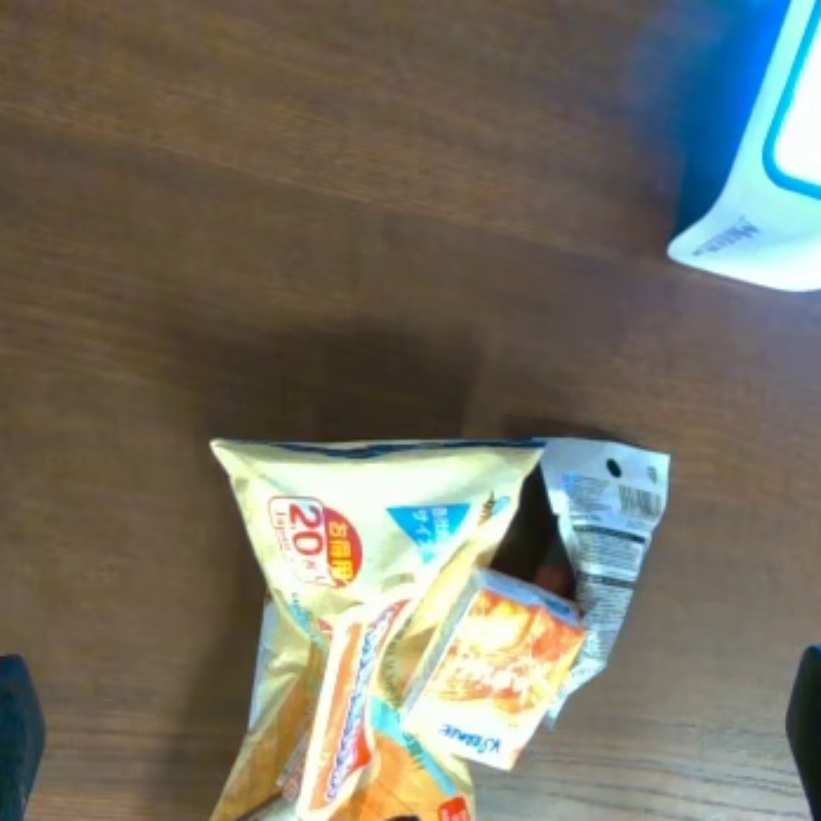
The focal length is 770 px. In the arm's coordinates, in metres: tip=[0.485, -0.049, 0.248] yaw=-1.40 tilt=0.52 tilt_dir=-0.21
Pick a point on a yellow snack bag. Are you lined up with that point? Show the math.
Yellow snack bag: pixel (375, 518)
Spot straight below the gripper: (312, 530)
Offset right in the picture: about 0.023 m
Offset up in the picture: about 0.003 m
Picture right, in the arm's axes = (cos(yaw), sin(yaw)) = (cos(-1.40), sin(-1.40)) = (0.170, -0.985)
Picture up, in the arm's axes = (-sin(yaw), cos(yaw)) = (0.985, 0.170)
Move = offset right * picture right + offset up * picture up = 0.023 * (0.170, -0.985) + 0.003 * (0.985, 0.170) = (0.007, -0.022) m
New position = tip + move = (0.485, -0.049) + (0.007, -0.022) = (0.492, -0.071) m
Length of the move = sqrt(0.007^2 + (-0.022)^2) = 0.023 m
Lined up (within 0.02 m)? 0.023 >= 0.02, so no
